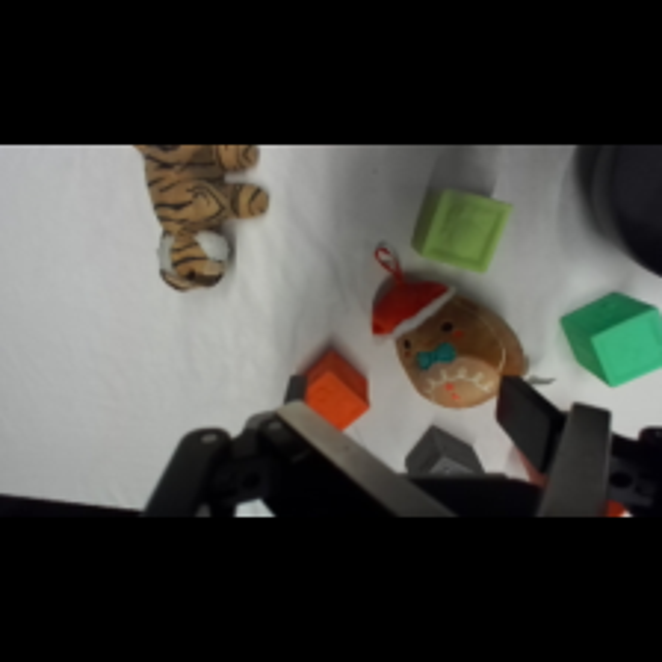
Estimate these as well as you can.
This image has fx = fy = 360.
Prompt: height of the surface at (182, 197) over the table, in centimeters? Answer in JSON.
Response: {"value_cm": 6.6}

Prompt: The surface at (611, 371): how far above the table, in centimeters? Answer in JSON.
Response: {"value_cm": 5.3}

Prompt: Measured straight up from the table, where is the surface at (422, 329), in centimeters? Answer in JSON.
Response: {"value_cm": 6.0}

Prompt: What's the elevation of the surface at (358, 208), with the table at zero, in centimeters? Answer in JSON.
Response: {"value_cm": 0.0}

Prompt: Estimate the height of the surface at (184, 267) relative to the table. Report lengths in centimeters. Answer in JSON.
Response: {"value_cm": 5.5}

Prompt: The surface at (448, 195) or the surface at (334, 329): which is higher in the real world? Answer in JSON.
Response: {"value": "surface at (448, 195)"}

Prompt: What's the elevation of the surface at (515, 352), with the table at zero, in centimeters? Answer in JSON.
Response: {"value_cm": 7.5}

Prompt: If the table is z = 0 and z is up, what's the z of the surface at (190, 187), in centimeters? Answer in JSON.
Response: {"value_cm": 6.7}

